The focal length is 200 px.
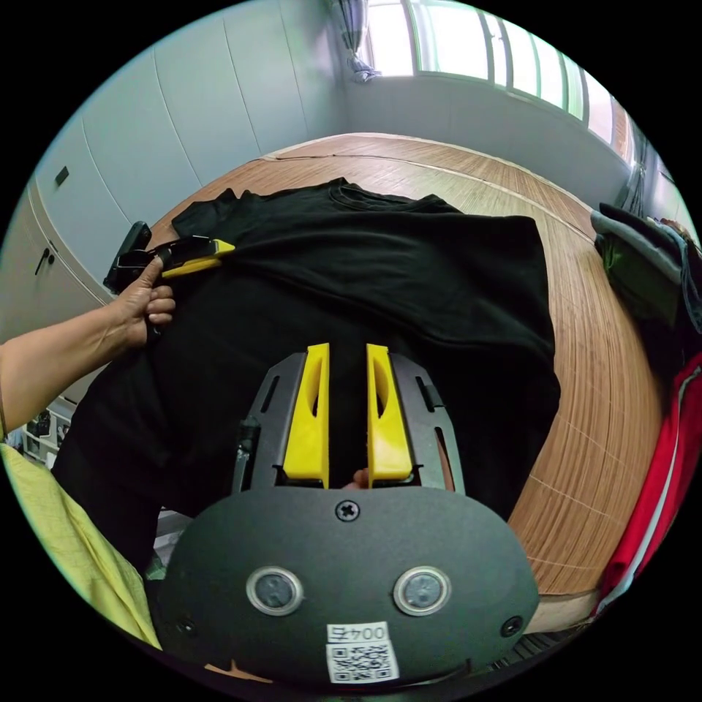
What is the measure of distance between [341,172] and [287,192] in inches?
11.76

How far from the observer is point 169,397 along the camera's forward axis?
0.295 metres

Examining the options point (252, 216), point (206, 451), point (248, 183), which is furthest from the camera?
point (248, 183)

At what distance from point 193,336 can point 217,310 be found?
0.227 ft

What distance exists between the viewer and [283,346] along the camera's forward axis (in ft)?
0.972

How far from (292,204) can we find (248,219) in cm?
15.2

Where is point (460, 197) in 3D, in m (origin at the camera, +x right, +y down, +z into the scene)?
(0.397, -0.564, 0.531)

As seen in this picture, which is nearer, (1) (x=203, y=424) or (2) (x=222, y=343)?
(1) (x=203, y=424)

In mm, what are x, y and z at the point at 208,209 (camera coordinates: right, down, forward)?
(-632, -665, 654)

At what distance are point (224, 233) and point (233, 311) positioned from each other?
1.322ft

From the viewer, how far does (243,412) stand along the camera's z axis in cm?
25.9

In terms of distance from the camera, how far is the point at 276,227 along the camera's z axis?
18.90 inches

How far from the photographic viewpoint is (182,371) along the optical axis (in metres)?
0.302

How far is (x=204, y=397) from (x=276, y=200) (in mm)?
708

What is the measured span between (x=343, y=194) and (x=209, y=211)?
1.999ft

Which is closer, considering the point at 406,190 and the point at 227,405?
the point at 227,405

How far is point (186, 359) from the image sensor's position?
31.1 cm

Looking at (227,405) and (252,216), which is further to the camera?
(252,216)

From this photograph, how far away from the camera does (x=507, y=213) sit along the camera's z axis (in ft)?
1.587

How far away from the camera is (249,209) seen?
22.98 inches

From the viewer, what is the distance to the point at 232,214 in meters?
0.591

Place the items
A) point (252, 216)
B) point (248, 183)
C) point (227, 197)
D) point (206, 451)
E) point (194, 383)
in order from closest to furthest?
point (206, 451), point (194, 383), point (252, 216), point (227, 197), point (248, 183)

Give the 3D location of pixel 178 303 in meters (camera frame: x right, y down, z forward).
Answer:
(-0.393, -0.123, 0.370)
